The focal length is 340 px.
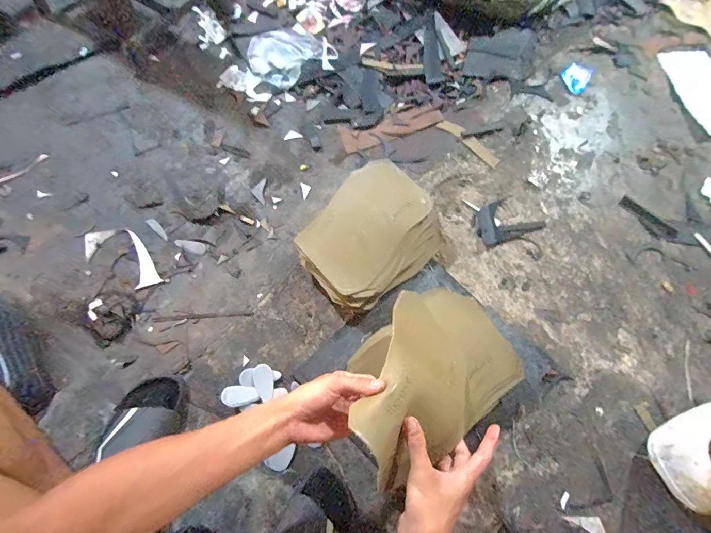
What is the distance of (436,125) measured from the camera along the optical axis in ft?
2.698

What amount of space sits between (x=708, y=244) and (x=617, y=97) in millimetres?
400

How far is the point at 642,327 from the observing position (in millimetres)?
630

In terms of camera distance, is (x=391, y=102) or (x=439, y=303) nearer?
(x=439, y=303)

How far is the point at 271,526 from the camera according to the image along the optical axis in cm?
50.6

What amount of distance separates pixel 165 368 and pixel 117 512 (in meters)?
0.327

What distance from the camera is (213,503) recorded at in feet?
1.682

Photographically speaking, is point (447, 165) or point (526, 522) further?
point (447, 165)

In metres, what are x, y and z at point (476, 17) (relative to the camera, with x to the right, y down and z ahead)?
(0.329, -0.678, 0.921)

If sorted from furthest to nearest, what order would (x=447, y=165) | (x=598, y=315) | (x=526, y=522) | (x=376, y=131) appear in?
1. (x=376, y=131)
2. (x=447, y=165)
3. (x=598, y=315)
4. (x=526, y=522)

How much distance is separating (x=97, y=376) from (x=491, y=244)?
0.807 m

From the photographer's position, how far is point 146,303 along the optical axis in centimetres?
70.7

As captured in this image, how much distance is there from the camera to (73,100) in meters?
0.886

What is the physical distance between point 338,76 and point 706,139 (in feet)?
2.893

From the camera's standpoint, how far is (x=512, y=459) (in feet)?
1.812

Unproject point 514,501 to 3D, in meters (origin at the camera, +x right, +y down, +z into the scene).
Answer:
(0.248, 0.367, 0.528)

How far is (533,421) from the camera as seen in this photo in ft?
1.884

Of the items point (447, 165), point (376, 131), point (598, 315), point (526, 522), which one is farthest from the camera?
point (376, 131)

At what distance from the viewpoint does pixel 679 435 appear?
0.501 metres

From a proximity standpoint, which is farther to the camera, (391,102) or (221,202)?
(391,102)

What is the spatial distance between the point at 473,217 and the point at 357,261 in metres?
0.288

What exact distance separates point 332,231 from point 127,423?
0.453m

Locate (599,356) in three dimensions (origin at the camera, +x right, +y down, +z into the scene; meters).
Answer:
(0.442, 0.163, 0.615)
